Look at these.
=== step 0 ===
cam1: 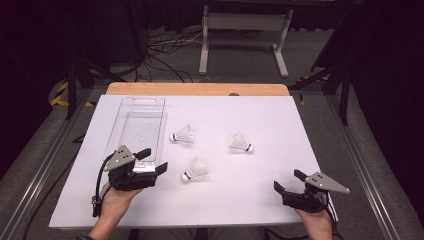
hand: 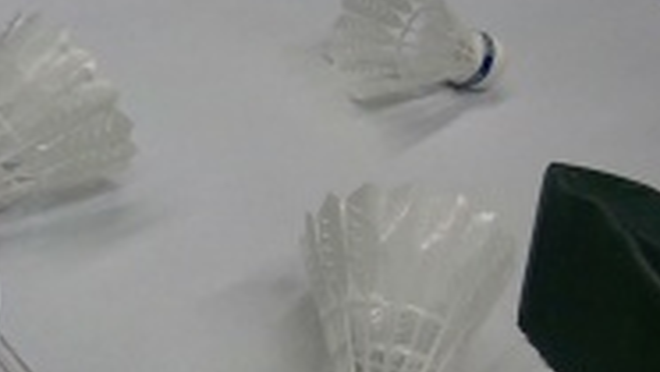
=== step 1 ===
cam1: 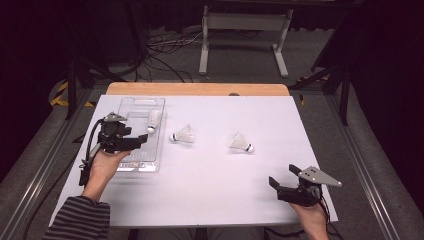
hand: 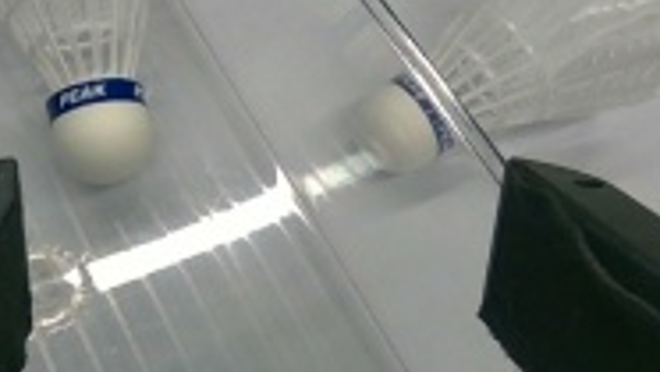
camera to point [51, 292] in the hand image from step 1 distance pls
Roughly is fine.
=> 19 centimeters.
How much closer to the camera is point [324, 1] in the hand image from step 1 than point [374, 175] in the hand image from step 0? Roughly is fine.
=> 6 centimeters.
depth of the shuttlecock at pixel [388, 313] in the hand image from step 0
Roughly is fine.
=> 21 centimeters.
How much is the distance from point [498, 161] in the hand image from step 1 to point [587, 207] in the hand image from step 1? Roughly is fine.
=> 15 centimeters.
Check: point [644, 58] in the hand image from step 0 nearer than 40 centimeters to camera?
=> No.
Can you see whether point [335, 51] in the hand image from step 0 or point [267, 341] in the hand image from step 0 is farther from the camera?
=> Point [335, 51] in the hand image from step 0.
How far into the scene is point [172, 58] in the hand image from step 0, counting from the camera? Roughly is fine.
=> 36 centimeters.
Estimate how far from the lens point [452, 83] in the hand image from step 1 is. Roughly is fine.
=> 22 centimeters.
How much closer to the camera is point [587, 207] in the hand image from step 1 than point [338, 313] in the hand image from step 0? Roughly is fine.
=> 12 centimeters.
